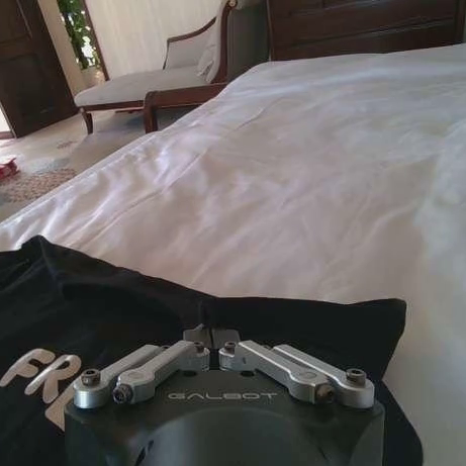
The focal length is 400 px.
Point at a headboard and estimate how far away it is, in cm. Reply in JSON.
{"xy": [307, 27], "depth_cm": 258.2}
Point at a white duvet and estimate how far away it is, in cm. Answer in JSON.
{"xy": [346, 179], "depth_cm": 54.8}
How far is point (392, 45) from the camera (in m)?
2.37
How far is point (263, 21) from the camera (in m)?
2.91
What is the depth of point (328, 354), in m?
0.29
